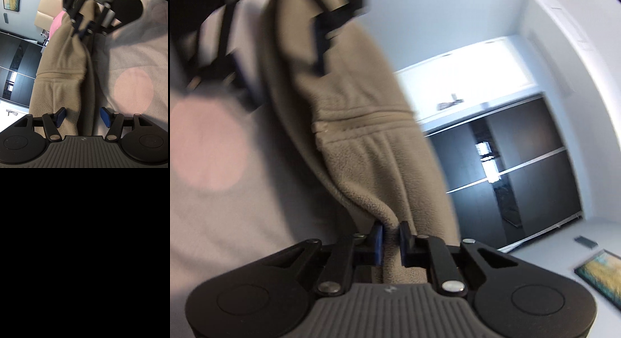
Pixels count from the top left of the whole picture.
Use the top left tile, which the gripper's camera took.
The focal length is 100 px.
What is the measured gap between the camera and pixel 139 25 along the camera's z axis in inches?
5.76

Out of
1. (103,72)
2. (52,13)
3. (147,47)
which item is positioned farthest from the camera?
(52,13)

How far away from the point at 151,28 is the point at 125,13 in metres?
0.064

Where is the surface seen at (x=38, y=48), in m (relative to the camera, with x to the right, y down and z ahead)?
(-1.229, -0.976, 2.328)

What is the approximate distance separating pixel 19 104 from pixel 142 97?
104.61 inches

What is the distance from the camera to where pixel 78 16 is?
14.1 cm

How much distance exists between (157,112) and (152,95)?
2.5cm

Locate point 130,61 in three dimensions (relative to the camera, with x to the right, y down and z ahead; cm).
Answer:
(7.9, -3.8, 14.8)

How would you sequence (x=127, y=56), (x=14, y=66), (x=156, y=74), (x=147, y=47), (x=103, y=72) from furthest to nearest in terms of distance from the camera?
(x=14, y=66) → (x=103, y=72) → (x=127, y=56) → (x=147, y=47) → (x=156, y=74)

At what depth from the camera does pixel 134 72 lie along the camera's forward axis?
0.447 feet

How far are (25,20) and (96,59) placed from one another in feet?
7.092

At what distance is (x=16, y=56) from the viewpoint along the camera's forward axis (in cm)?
199.8

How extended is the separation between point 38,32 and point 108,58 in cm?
236.8

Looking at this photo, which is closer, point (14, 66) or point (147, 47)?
point (147, 47)

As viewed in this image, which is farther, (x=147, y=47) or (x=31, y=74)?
(x=31, y=74)

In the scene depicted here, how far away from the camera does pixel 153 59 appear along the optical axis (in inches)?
4.39

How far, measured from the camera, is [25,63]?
2.155 m

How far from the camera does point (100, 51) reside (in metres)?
0.228

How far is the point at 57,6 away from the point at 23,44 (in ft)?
5.422

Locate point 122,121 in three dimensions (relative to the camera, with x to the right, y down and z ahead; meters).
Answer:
(0.036, 0.035, 0.080)

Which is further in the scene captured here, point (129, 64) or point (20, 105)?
point (20, 105)

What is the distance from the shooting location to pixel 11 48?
6.231 ft

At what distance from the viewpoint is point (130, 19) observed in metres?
0.112
